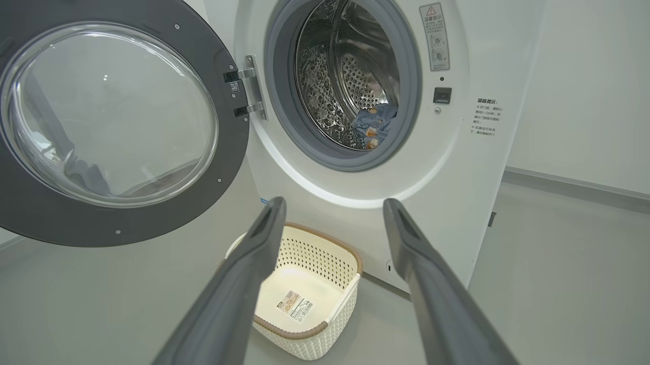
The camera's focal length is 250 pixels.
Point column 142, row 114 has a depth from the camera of 40.7 centimeters.
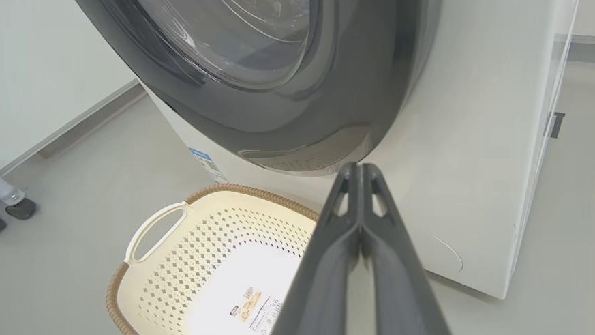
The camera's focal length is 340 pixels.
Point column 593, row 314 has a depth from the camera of 34.7 centimeters.
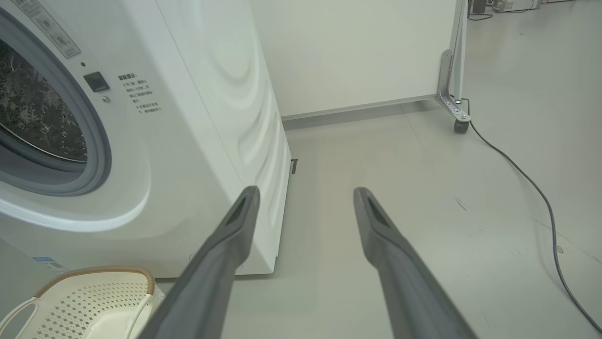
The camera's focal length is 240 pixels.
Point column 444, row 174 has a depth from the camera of 70.6 centimeters.
